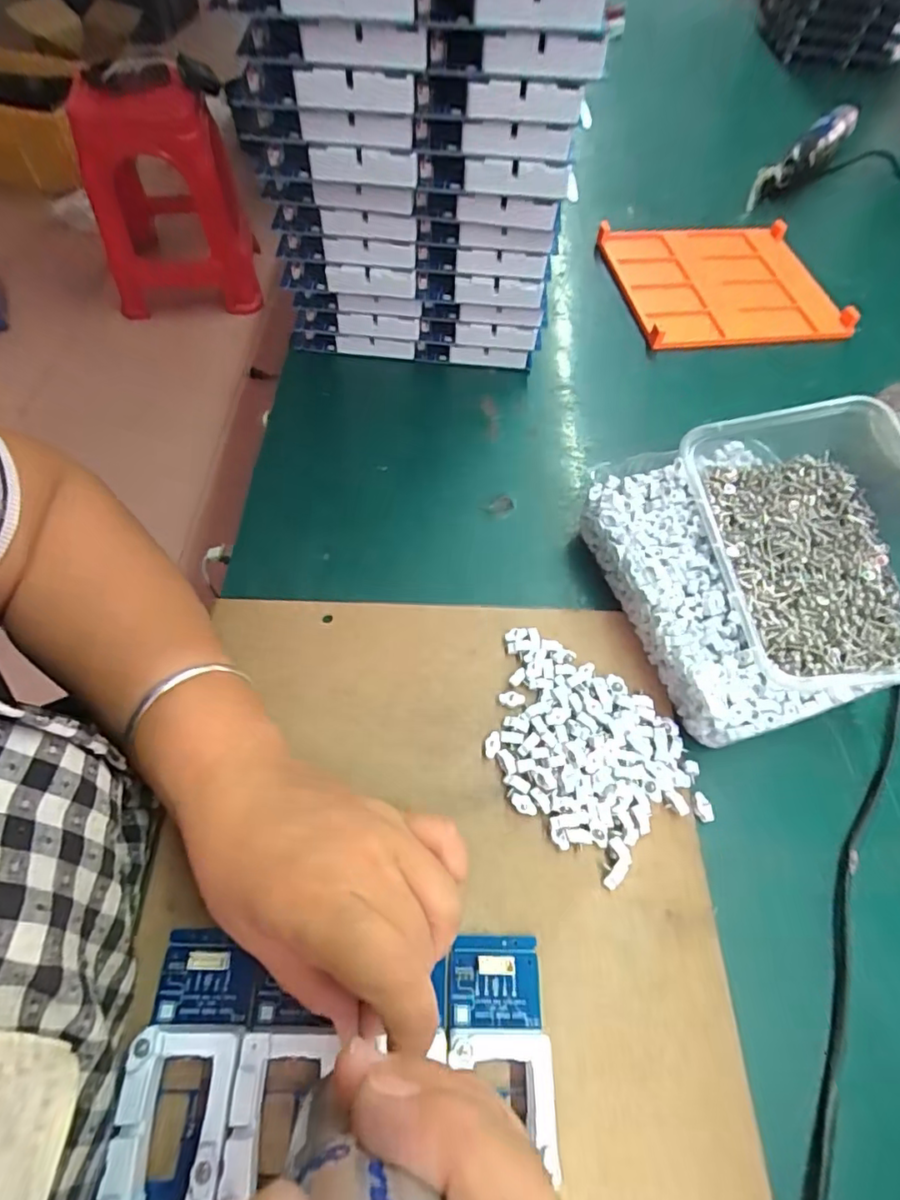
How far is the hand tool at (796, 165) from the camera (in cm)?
61.6
